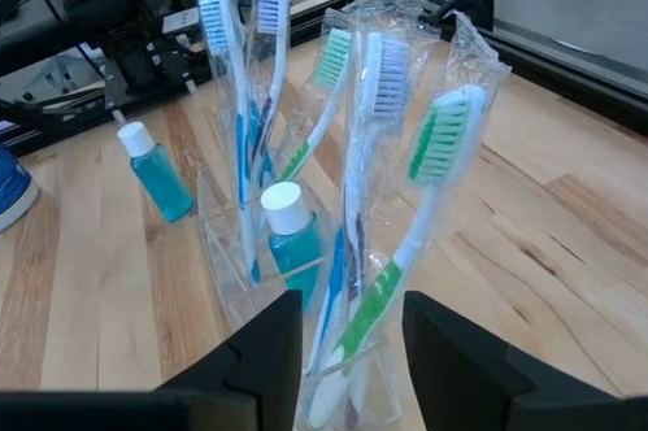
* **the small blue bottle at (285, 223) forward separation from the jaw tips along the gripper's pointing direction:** 12cm
